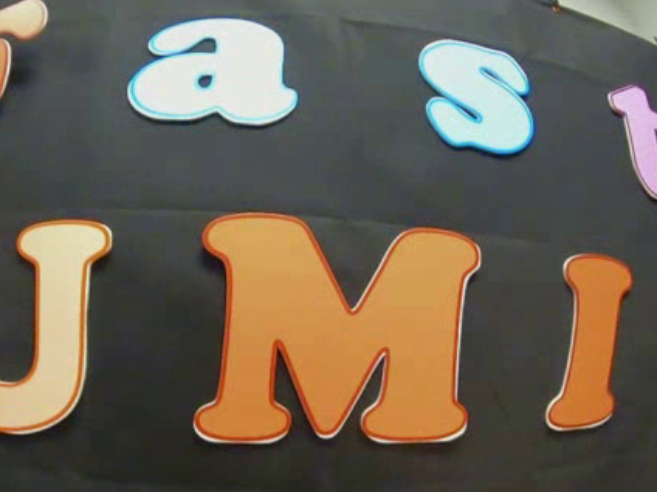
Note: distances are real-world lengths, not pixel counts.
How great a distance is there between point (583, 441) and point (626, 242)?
1.351ft

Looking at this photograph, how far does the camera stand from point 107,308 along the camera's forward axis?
0.566 meters

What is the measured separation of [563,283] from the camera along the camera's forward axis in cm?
75.4

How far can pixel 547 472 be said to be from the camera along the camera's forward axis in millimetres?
681

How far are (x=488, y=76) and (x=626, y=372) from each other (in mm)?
620

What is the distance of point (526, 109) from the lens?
2.623 ft

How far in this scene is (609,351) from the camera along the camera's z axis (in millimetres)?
749

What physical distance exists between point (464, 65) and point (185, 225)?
55.3 centimetres

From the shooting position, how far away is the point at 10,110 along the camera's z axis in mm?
603

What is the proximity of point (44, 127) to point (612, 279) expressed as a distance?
941 millimetres

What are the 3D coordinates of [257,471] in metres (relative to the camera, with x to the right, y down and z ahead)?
(-0.085, 0.328, 0.572)

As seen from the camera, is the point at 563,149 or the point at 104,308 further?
the point at 563,149

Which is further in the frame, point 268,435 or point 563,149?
point 563,149

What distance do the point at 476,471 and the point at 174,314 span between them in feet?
1.667

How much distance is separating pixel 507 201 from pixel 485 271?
0.445 ft

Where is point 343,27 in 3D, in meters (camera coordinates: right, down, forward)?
(0.040, -0.416, 0.753)

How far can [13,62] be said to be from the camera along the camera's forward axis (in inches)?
24.40

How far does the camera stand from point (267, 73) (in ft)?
2.288

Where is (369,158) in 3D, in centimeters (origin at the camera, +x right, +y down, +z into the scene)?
(6.1, -14.3, 70.3)

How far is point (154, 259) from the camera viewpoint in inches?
23.35
